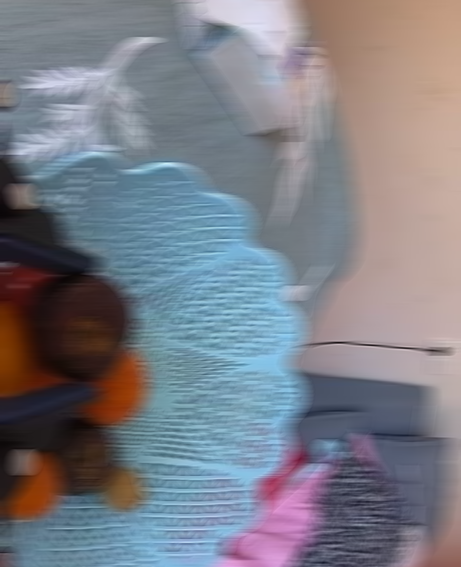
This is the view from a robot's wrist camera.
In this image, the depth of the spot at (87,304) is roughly 0.109 m.
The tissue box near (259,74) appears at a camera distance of 0.243 m.
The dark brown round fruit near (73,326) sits 0.105 m from the camera.
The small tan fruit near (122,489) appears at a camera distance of 0.150 m.
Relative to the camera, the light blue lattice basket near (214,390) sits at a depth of 0.217 m.
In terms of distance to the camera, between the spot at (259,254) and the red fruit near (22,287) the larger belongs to the spot at (259,254).
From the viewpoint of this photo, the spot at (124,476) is 0.155 m away.
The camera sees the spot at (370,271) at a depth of 1.156 m.
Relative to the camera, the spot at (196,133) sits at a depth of 0.240 m.
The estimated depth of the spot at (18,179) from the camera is 0.070 m.
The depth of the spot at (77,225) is 0.141 m.
